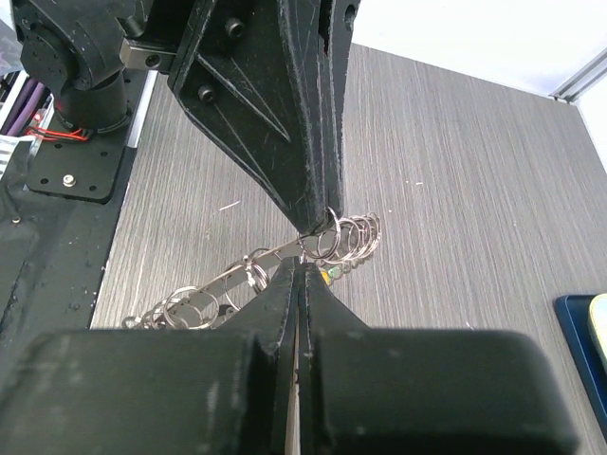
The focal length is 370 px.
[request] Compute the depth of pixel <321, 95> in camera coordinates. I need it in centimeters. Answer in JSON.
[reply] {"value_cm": 13.5}
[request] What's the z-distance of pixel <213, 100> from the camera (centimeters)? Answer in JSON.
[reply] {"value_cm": 15.2}
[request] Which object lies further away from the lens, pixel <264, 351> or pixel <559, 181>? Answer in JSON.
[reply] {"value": "pixel <559, 181>"}
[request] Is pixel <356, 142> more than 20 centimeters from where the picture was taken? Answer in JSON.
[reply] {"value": true}
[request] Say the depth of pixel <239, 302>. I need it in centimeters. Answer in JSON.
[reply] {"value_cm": 33.9}
